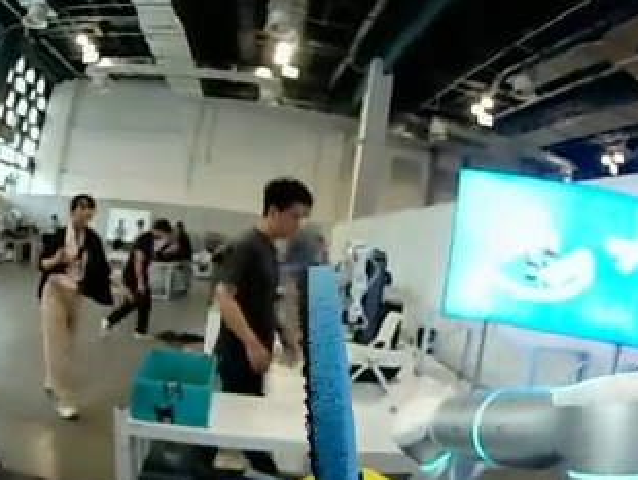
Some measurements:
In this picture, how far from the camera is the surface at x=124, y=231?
25.6 feet
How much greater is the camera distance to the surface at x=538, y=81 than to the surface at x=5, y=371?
9.6 feet
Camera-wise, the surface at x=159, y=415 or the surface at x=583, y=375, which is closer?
the surface at x=159, y=415
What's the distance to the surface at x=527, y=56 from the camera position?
19.2 feet
